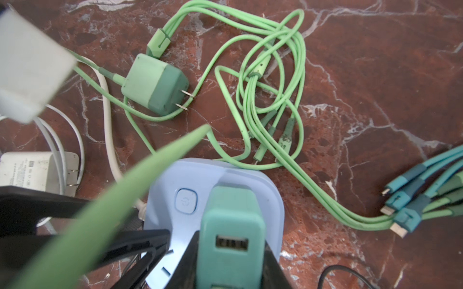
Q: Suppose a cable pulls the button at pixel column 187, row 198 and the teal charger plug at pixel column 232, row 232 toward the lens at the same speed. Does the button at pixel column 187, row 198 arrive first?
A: no
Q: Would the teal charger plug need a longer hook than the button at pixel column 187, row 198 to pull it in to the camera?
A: no
